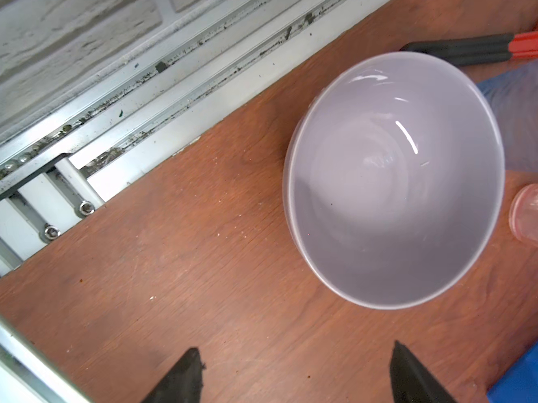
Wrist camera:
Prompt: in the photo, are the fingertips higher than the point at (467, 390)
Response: Yes.

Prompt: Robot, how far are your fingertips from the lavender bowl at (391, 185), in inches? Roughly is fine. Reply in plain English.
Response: Measured at the fingertips, my distance to the lavender bowl at (391, 185) is 7 inches.

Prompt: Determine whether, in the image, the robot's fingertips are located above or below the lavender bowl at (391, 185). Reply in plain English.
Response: The robot's fingertips appear below the lavender bowl at (391, 185) in the image.

